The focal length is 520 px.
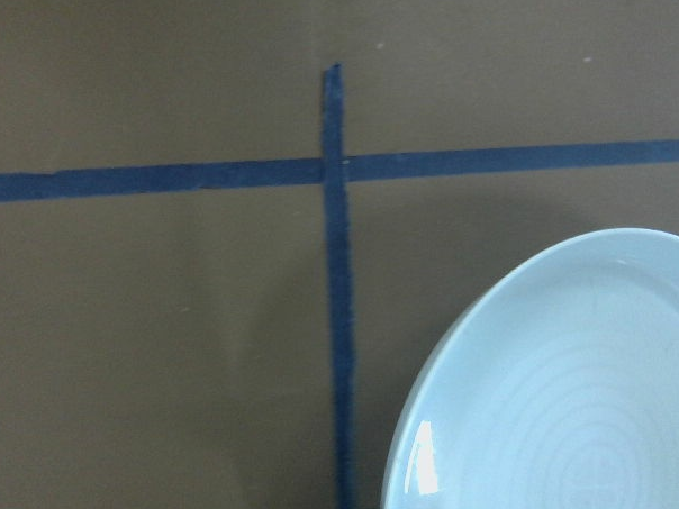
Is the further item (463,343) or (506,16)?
(506,16)

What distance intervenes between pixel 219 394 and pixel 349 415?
5.0cm

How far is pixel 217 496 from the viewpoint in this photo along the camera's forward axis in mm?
191

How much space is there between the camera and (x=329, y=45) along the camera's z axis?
0.667ft

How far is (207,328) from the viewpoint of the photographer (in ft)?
0.629

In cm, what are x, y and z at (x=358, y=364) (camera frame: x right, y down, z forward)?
(0.7, 4.3, 20.2)

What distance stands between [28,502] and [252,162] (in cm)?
14.2

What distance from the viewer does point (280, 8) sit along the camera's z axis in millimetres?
200

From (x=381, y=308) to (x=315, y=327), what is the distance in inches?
1.07

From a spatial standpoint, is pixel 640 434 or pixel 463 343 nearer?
pixel 463 343

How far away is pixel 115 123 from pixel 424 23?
0.125m

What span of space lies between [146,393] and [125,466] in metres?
0.026

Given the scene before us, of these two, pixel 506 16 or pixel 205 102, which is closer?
pixel 205 102

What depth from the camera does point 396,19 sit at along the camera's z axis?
8.21 inches

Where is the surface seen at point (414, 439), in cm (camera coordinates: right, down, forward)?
(2.5, 6.3, 17.7)

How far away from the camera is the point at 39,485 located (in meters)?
0.179

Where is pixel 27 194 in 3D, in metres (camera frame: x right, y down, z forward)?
(-0.107, -0.021, 0.182)

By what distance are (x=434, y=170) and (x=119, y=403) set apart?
0.481 ft

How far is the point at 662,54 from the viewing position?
23.1 centimetres

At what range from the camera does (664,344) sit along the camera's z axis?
206mm

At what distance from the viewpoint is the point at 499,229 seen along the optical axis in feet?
0.703
